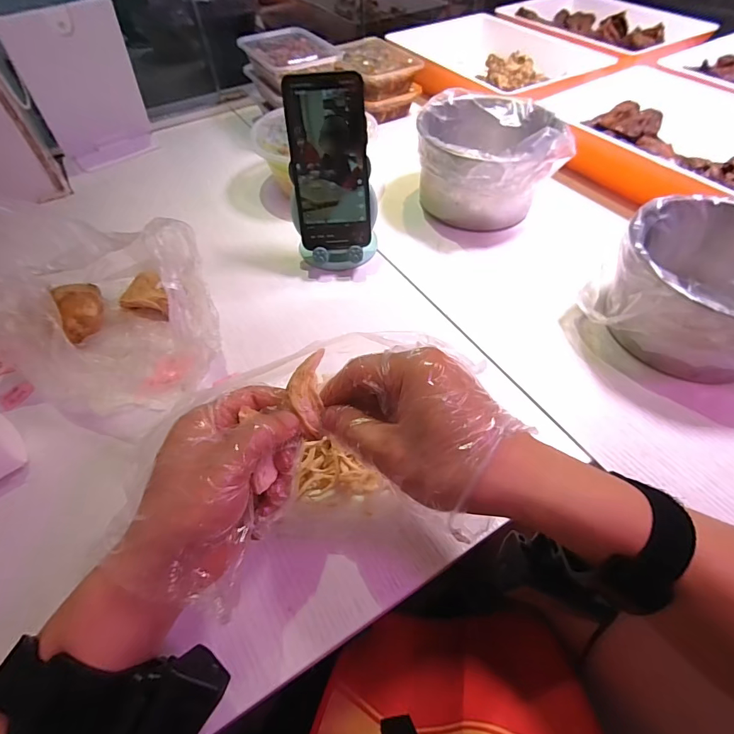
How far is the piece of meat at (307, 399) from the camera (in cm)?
26.7
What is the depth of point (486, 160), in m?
0.477
